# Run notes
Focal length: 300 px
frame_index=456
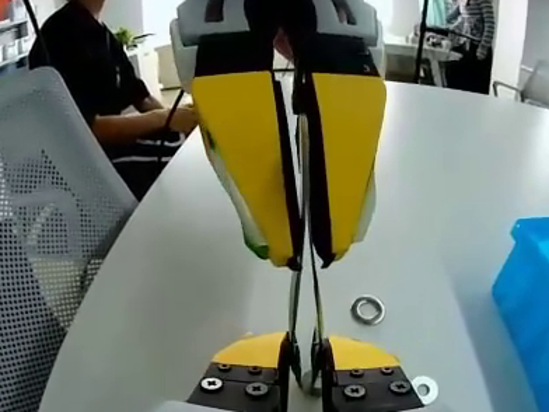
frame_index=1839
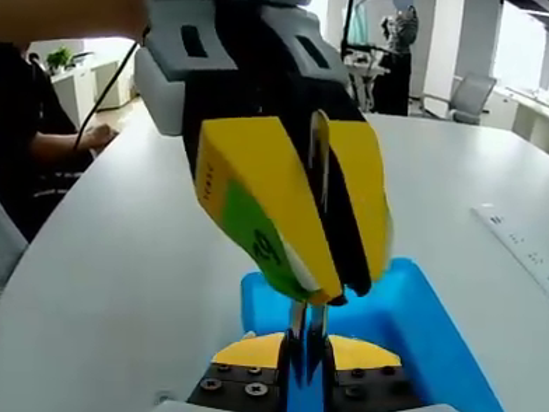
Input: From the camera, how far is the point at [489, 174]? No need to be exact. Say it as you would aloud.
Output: eighteen inches
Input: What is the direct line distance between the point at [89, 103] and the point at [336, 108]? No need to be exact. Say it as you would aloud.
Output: one hundred fifty-one inches
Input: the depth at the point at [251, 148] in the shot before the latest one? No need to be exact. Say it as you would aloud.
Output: three inches
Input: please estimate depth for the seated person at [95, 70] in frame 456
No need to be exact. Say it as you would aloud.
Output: twenty-four inches
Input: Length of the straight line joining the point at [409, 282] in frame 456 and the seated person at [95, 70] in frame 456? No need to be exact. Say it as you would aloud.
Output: thirty-two inches
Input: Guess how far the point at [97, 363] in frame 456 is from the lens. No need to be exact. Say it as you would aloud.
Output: five inches
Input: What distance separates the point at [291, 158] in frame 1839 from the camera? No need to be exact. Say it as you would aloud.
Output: three inches
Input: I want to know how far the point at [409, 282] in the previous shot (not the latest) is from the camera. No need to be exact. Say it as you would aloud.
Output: six inches
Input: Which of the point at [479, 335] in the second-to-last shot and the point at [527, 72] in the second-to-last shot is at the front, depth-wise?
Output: the point at [479, 335] in the second-to-last shot
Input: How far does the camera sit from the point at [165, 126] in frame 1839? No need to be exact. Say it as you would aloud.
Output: three inches
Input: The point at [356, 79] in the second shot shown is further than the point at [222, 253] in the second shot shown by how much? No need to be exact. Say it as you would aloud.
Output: seventy-one inches
